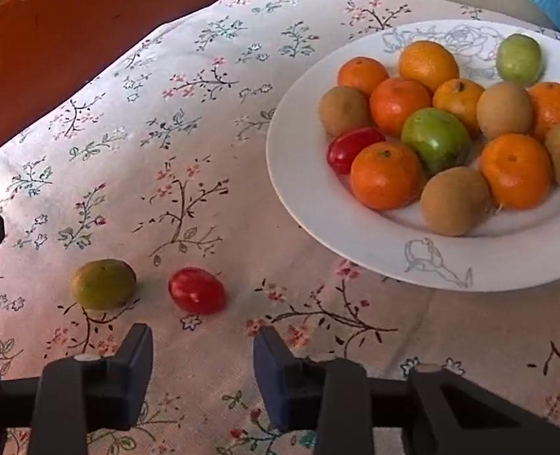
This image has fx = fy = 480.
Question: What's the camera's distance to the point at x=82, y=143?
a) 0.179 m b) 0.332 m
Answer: b

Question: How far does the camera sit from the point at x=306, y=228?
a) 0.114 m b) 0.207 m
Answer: b

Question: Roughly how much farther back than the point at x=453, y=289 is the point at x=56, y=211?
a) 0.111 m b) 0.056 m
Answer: a

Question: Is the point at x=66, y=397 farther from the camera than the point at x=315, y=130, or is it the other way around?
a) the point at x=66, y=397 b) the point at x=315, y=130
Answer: b

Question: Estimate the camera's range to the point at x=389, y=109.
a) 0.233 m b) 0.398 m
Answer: a

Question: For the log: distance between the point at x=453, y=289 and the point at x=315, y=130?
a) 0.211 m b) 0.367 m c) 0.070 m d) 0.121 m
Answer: d

